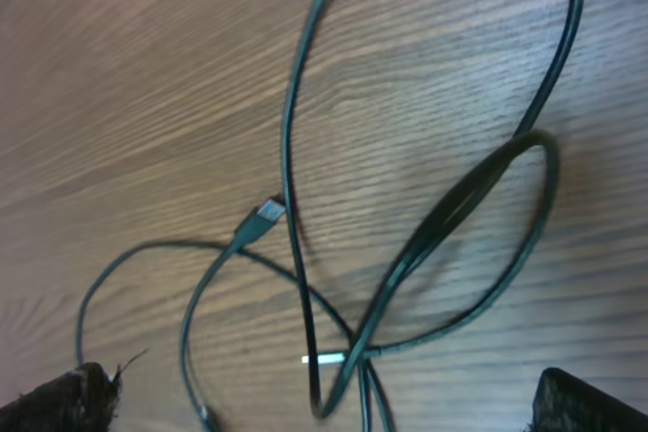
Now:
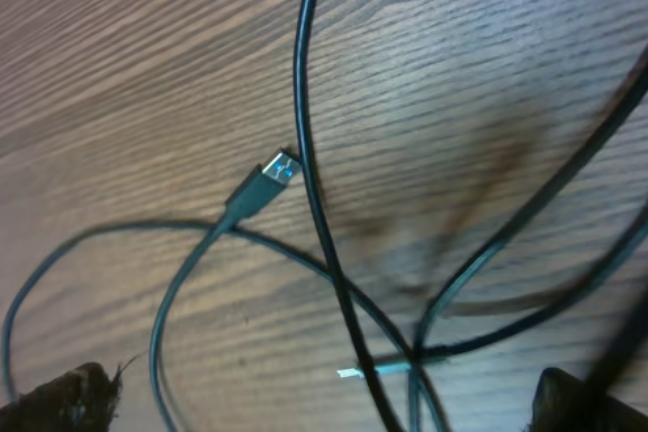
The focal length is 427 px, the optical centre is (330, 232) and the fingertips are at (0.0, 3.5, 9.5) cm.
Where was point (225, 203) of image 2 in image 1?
[234, 232]
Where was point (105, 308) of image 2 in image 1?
[150, 303]
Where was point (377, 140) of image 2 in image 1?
[338, 193]
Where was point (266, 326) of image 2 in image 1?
[262, 324]
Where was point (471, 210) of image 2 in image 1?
[401, 246]
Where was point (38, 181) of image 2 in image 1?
[108, 207]
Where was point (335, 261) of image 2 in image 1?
[308, 278]
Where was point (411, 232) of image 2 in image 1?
[361, 260]
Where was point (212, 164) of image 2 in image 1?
[227, 202]
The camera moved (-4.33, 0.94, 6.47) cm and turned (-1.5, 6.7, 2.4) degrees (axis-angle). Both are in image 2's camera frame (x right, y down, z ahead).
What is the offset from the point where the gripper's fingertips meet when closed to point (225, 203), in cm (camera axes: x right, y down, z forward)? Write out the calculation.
In image 1: (234, 232)
Lens distortion: small
Corrected for the turn = (234, 232) rotated by (1.5, -6.7, -2.4) degrees = (180, 226)
Shift in x = 180 - 225 = -45 px
Pixels from centre = 180 - 330 = -150 px
Depth = (focal length * move right - pixels from centre * move ahead) / shift = (427 * (-4.33) - (-150) * 6.47) / (-45) = (-1848.91 - (-970.5)) / (-45) = -878.41 / (-45) = 19.5 cm
Right of the camera = (x - centre x) * depth / focal length = (225 - 330) * 19.5 / 427 = -4.8 cm
Down from the camera = (y - centre y) * depth / focal length = (203 - 232) * 19.5 / 427 = -1.3 cm
Offset = (right, down, depth) - fingertips = (-4.8, -1.3, 19.5) - (0.0, 3.5, 9.5) = (-4.8, -4.8, 10.0) cm
Between the fingers? no
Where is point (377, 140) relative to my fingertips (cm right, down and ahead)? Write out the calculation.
In image 1: (338, 193)
Lens distortion: small
Corrected for the turn = (338, 193) rotated by (1.5, -6.7, -2.4) degrees = (286, 182)
Shift in x = 286 - 377 = -91 px
Pixels from centre = 286 - 330 = -44 px
Depth = (focal length * move right - pixels from centre * move ahead) / shift = (427 * (-4.33) - (-44) * 6.47) / (-91) = (-1848.91 - (-284.68)) / (-91) = -1564.23 / (-91) = 17.2 cm
Right of the camera = (x - centre x) * depth / focal length = (377 - 330) * 17.2 / 427 = 1.9 cm
Down from the camera = (y - centre y) * depth / focal length = (140 - 232) * 17.2 / 427 = -3.7 cm
Offset = (right, down, depth) - fingertips = (1.9, -3.7, 17.2) - (0.0, 3.5, 9.5) = (1.9, -7.2, 7.7) cm
Between the fingers? no
